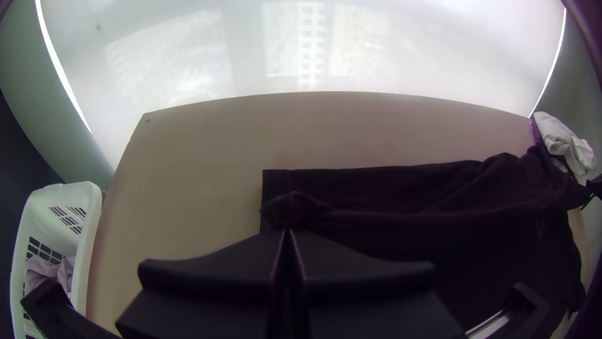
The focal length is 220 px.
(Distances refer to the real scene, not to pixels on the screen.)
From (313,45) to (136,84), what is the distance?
435 mm

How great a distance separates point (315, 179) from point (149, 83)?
47.0 centimetres

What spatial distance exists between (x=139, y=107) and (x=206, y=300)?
0.606 meters

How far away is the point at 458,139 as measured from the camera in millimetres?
273

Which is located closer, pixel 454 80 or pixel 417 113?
pixel 417 113

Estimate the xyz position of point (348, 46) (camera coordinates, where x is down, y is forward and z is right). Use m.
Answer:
(-0.278, 0.401, 0.138)

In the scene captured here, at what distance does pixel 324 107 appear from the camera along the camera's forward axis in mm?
308

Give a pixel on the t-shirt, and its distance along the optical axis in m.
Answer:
[388, 189], 0.218 m

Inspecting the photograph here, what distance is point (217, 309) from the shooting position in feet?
0.121

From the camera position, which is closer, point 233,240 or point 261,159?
point 233,240

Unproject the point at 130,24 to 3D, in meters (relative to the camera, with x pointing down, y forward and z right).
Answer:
(-0.324, 0.292, -0.337)

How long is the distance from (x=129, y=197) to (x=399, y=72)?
1.963 ft

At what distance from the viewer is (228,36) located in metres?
0.369

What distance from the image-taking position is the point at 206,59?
0.403m

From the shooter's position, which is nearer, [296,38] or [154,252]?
[154,252]

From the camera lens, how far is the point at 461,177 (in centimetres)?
21.7

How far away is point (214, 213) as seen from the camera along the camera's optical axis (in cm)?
21.1

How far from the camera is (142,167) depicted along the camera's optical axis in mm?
251
